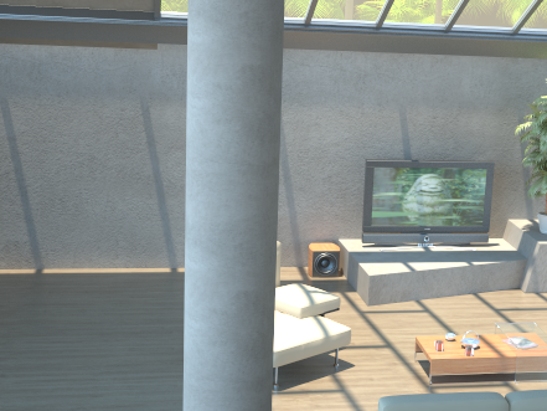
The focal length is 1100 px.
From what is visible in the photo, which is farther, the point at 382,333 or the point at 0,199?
the point at 0,199

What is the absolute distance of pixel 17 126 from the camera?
41.8ft

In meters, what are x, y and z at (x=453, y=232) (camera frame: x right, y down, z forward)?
(2.18, 0.33, 13.24)

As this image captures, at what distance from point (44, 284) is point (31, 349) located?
2.04 meters

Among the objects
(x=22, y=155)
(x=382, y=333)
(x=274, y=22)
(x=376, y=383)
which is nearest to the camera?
(x=274, y=22)

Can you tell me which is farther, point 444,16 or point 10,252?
point 10,252

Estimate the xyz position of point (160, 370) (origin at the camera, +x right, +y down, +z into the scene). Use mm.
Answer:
(-1004, 1487, 10100)

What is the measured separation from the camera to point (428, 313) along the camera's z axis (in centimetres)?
1182

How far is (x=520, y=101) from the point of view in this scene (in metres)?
13.3

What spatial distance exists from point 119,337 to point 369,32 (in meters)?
4.06

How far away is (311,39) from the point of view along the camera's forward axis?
11783 millimetres

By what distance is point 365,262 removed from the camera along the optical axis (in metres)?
12.5

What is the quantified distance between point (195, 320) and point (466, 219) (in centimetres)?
895

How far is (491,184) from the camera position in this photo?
13.1m

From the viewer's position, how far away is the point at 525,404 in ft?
23.7

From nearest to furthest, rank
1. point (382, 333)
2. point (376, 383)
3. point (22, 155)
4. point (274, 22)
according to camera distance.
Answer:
point (274, 22)
point (376, 383)
point (382, 333)
point (22, 155)

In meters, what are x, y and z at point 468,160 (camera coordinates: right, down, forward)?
(2.33, -0.54, 13.06)

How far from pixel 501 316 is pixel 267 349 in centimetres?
756

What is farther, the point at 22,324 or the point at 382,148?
the point at 382,148

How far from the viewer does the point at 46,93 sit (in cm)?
1270

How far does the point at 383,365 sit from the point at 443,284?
2.34 m

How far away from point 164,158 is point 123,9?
2175mm

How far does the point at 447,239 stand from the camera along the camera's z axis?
43.3ft
